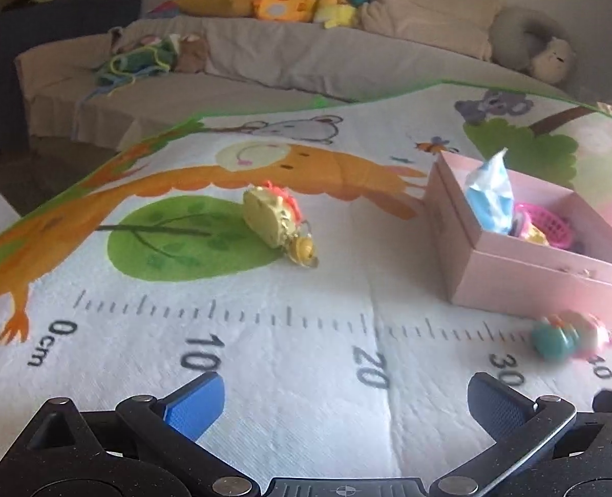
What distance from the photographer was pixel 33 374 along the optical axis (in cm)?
17.6

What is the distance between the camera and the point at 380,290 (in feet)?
0.951

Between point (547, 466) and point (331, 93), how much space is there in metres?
1.425

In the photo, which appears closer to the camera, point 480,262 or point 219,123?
point 480,262

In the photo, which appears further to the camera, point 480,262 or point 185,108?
point 185,108

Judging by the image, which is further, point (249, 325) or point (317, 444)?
point (249, 325)

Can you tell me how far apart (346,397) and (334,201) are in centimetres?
24.7

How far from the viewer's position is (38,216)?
43.9 centimetres

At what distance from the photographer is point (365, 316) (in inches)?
10.35

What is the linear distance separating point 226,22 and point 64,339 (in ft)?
5.491

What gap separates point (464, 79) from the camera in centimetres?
108.0

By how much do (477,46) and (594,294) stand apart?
1110 millimetres

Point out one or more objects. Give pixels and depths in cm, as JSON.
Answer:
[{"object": "blue tissue pack", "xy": [489, 195], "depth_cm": 31.7}, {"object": "pink open box", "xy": [543, 272], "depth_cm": 25.4}, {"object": "mat", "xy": [292, 333], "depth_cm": 23.8}, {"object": "yellow keychain toy", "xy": [277, 216], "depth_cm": 30.0}]

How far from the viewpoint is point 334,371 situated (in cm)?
21.5

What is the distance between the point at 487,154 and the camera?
23.85 inches

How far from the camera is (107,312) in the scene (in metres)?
0.231

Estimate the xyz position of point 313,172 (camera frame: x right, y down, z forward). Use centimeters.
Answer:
(0.8, -9.6, 47.7)

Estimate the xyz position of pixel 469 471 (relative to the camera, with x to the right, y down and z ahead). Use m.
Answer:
(0.030, 0.042, 0.059)
